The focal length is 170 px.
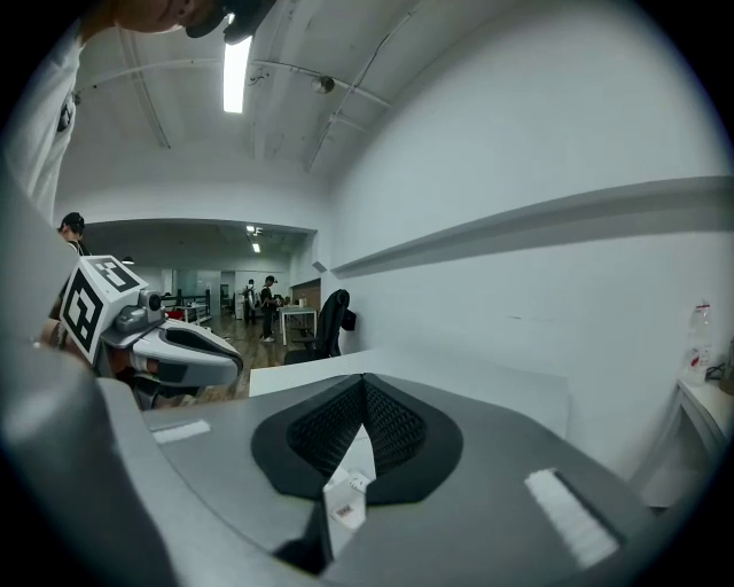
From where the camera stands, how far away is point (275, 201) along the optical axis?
2.298 metres

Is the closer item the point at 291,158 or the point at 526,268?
the point at 526,268

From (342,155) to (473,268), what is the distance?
253.9 cm

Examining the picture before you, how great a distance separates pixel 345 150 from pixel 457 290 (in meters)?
2.504

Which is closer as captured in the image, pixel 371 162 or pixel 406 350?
pixel 406 350

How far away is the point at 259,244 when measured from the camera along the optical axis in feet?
16.199

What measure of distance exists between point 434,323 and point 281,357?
2766 mm

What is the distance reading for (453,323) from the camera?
105.2 cm

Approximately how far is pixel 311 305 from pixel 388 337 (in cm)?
333.3

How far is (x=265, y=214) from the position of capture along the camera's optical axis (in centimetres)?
222.0

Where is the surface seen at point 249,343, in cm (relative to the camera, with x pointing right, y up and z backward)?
(-272.8, -122.8, -336.9)

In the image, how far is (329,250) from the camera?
8.945 feet

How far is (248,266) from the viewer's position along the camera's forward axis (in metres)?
4.787

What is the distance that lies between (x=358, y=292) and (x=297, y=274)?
359.9cm

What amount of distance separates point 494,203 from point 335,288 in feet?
7.914

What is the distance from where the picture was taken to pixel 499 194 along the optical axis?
2.121 feet

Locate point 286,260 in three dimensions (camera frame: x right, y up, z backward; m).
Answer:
(-2.727, 0.950, -5.294)

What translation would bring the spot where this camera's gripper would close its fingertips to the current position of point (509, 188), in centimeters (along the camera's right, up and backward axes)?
(66.2, 52.4, -49.2)

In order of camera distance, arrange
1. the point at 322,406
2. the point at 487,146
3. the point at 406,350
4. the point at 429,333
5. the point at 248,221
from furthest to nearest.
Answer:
the point at 248,221, the point at 429,333, the point at 406,350, the point at 487,146, the point at 322,406

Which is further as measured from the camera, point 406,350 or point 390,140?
point 390,140

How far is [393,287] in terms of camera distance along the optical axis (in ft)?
5.238

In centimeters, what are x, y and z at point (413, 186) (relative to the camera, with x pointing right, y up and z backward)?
(32.9, 76.7, -114.1)

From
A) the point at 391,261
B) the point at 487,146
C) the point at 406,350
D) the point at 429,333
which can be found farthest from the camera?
the point at 391,261

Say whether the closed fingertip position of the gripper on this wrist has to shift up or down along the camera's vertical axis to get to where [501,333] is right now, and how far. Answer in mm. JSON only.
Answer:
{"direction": "down", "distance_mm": 183}

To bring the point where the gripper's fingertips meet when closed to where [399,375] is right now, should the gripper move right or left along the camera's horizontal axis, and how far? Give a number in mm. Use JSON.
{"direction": "right", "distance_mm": 145}

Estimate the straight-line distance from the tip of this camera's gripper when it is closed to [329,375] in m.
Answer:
0.737

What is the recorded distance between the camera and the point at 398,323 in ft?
5.007
